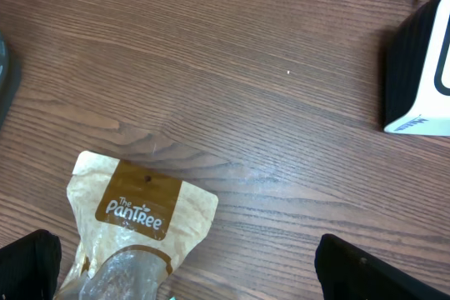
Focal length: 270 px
> Which direction and how far sideways to align the fingertips with the brown Pantree pouch?
(1) left 37 millimeters (2) right 37 millimeters
1
> How far does the camera sit from the brown Pantree pouch?
(1) 24 millimeters (2) 53 millimeters (3) 115 millimeters (4) 252 millimeters
4
